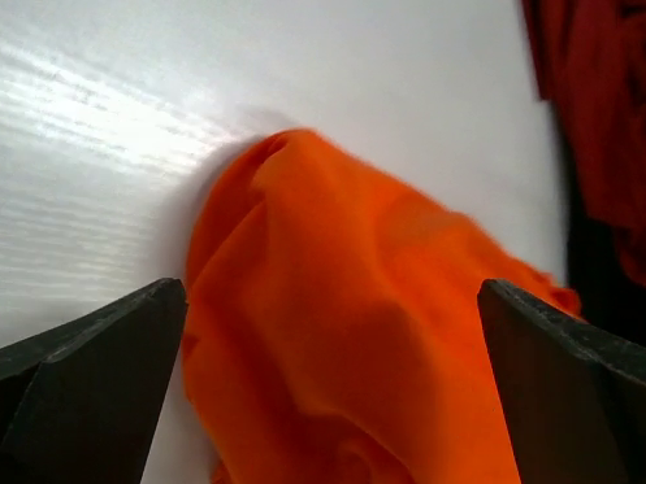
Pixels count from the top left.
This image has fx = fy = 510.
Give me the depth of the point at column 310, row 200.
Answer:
It's 17.2cm away.
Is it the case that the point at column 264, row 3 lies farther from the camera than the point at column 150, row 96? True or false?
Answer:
True
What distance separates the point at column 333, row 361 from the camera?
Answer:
Roughly 15.9cm.
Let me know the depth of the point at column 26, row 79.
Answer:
It's 15.0cm away.
